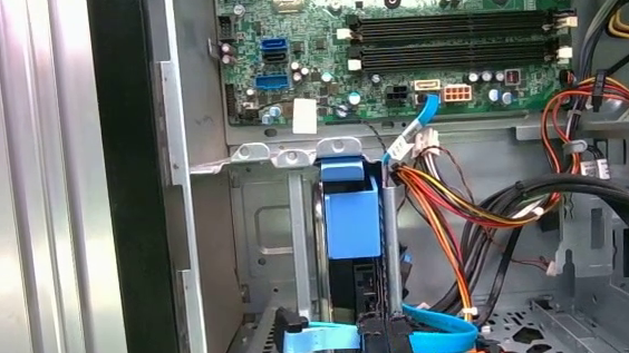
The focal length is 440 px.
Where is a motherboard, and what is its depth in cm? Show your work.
Location: (365, 9)
Edges: (216, 13), (571, 13)
Apparent span = 571 − 216 = 355 px
Physical span ≈ 24.5 cm
Distance = focal length × physical span / apparent span = 440 × 24.5 / 355 = 30.4 cm
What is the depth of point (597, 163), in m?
0.284
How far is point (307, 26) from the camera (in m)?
0.309
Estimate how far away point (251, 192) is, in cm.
33.4
